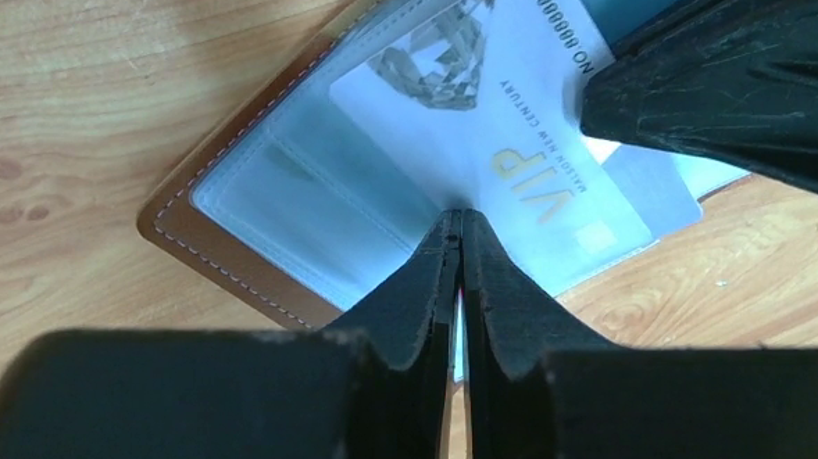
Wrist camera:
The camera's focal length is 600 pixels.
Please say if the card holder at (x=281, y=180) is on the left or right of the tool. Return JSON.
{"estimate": "left"}

